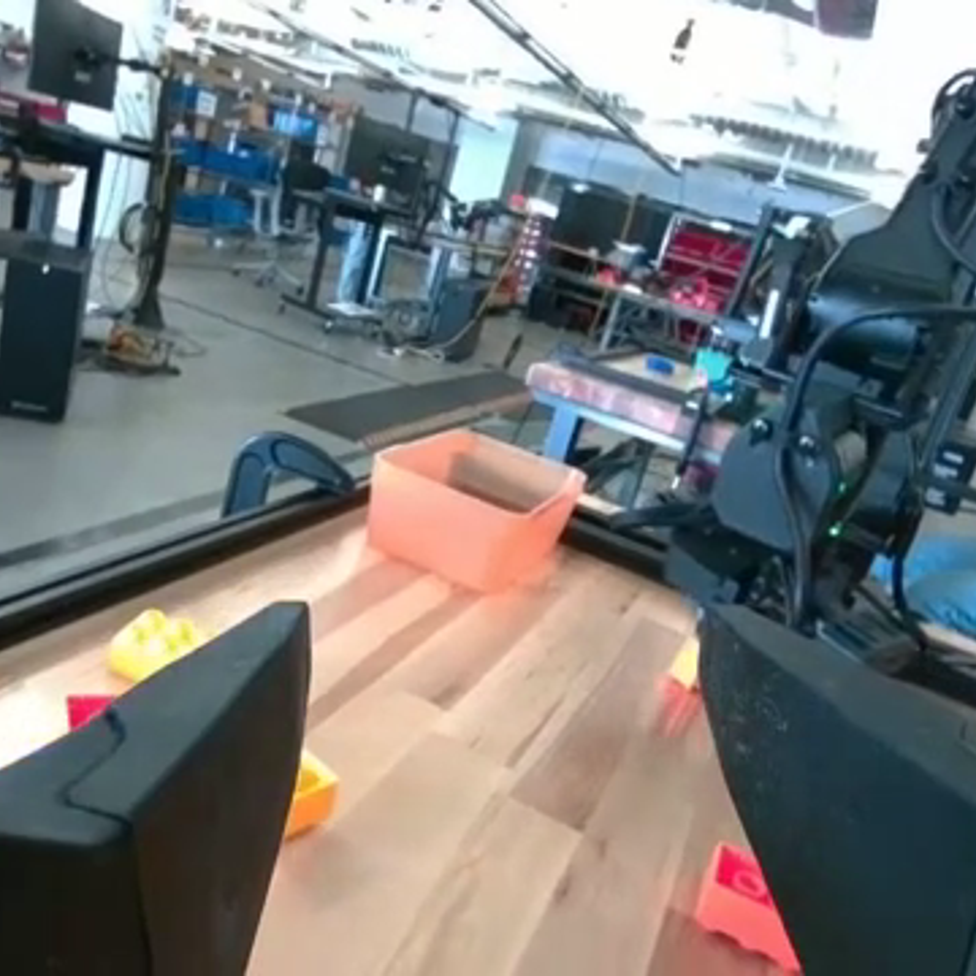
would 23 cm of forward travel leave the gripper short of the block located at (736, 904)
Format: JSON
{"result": false}
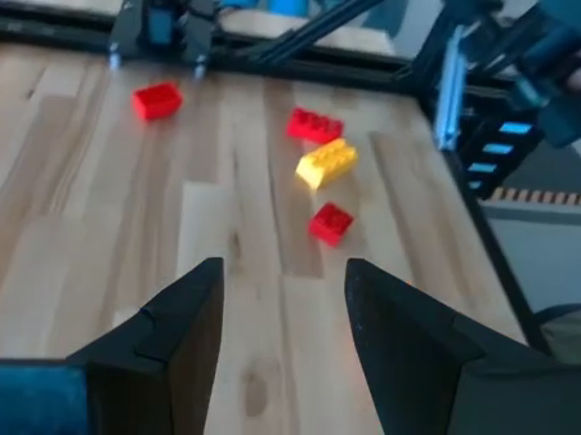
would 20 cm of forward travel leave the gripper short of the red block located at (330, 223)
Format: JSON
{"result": true}
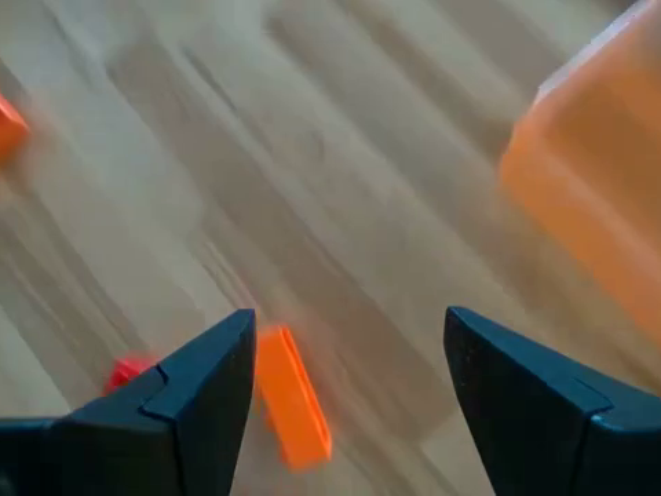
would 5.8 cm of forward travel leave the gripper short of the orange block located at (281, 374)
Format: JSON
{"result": true}
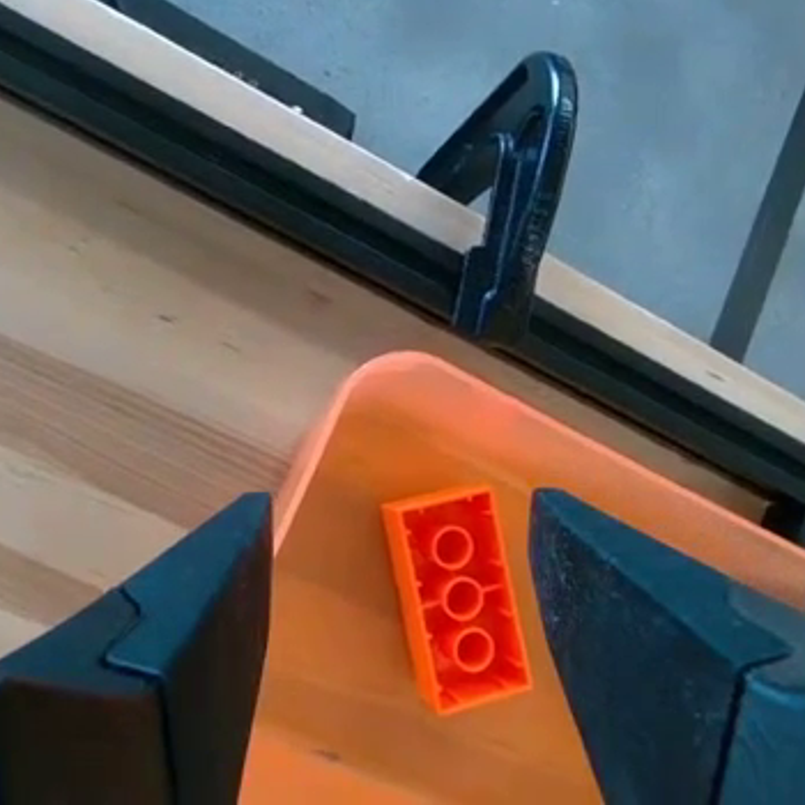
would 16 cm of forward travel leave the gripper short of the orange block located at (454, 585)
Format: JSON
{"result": false}
